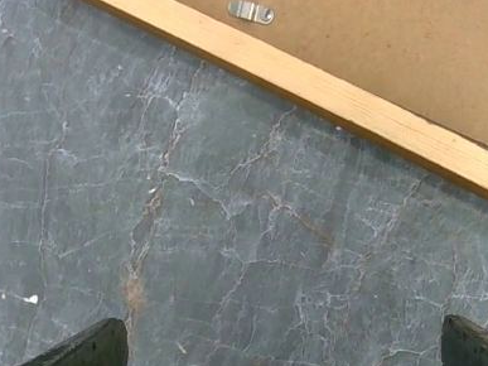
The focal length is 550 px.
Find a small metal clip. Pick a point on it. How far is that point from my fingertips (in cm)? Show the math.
Where the fingertips would meet: at (281, 330), depth ≈ 14.9 cm
Small metal clip: at (251, 13), depth ≈ 25.8 cm
Forward = object depth - fingertip depth = 25.8 - 14.9 = 10.9 cm
Right of the fingertips ≈ -1.6 cm
Down from the fingertips ≈ -13.6 cm
Total distance = √(forward² + right² + down²) = √(10.9² + (-1.6)² + (-13.6)²) = 17.5 cm
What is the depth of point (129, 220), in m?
0.273
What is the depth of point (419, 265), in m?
0.245
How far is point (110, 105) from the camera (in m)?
0.277
